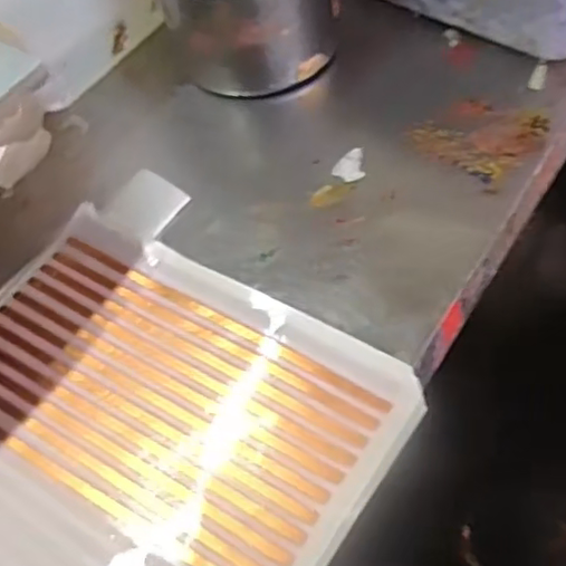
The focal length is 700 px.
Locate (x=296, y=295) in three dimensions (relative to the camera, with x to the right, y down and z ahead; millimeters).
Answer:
(9, 9, 442)

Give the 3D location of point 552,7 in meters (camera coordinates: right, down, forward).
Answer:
(0.187, -0.190, 0.491)

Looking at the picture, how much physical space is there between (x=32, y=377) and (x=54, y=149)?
20.7 cm

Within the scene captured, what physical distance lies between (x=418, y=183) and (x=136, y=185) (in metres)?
0.197

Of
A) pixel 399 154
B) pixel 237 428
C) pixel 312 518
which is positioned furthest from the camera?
pixel 399 154

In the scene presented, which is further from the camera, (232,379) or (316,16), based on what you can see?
(316,16)

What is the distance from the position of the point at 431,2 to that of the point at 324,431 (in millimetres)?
368

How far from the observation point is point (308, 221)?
484 mm

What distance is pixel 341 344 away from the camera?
1.356 feet

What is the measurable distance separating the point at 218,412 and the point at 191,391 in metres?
0.023

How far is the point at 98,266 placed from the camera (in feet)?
1.580

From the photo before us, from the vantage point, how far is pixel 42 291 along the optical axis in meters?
0.474

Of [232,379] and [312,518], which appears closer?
[312,518]

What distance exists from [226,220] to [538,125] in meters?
0.233

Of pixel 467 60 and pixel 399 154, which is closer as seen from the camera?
pixel 399 154

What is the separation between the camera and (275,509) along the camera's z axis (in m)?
0.367

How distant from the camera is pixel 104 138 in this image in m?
0.573

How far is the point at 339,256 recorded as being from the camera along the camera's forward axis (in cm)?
45.9

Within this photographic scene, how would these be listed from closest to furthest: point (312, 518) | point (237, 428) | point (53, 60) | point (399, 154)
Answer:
point (312, 518), point (237, 428), point (399, 154), point (53, 60)

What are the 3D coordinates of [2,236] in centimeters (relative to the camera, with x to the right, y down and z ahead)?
(-19.8, -3.1, 52.8)

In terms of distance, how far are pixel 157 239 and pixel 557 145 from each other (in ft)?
0.944

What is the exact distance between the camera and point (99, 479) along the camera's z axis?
39.4cm

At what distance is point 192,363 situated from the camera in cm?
42.8
